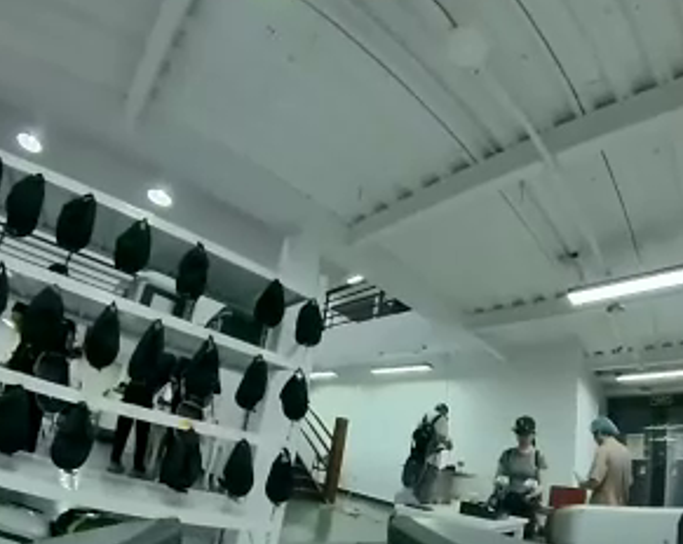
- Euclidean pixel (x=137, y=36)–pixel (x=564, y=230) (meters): 3.170
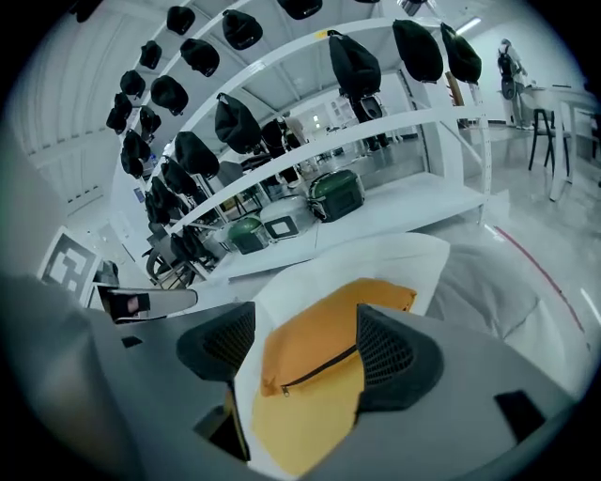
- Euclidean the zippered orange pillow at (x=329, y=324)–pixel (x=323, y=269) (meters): 0.293
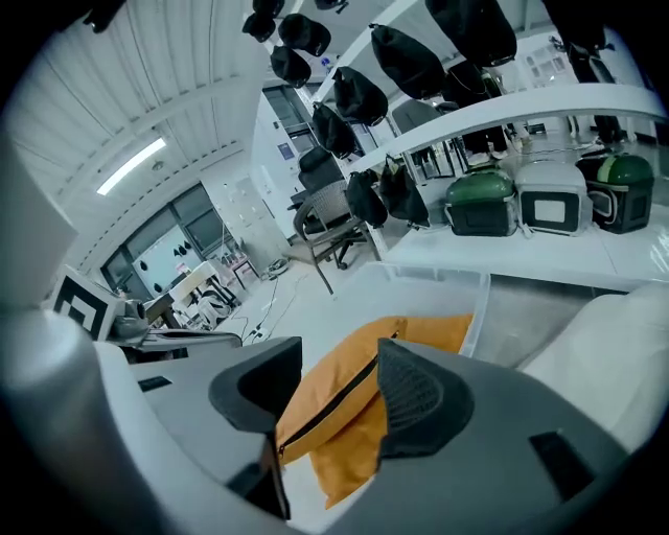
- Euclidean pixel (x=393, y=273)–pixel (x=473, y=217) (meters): 0.426
